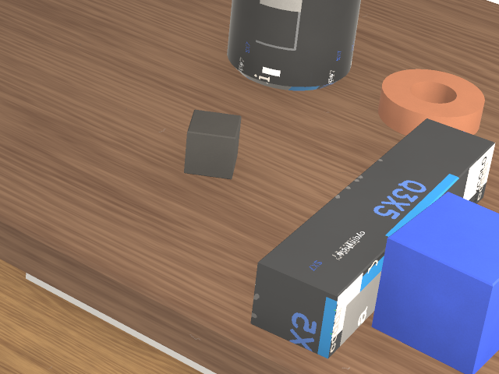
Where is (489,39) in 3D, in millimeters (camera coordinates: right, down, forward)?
(186, -115, 1012)

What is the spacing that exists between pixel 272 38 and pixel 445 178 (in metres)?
0.196

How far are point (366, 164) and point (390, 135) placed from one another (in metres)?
0.045

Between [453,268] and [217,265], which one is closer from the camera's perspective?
[453,268]

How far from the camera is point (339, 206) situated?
70.4 cm

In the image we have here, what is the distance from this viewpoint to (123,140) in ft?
2.703

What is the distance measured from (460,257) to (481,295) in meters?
0.023

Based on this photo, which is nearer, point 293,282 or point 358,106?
point 293,282

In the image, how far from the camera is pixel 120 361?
1916 mm

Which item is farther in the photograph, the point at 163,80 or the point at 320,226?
the point at 163,80

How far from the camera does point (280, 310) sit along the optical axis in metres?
0.658

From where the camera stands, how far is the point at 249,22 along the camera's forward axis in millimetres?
887

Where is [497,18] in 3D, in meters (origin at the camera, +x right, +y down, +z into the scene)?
(0.200, -0.136, 1.049)

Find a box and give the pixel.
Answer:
(354,234)

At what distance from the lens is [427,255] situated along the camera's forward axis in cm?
64.0

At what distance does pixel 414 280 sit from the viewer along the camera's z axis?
2.135 ft

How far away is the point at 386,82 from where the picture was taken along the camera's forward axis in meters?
0.887

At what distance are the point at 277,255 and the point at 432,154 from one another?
150 mm
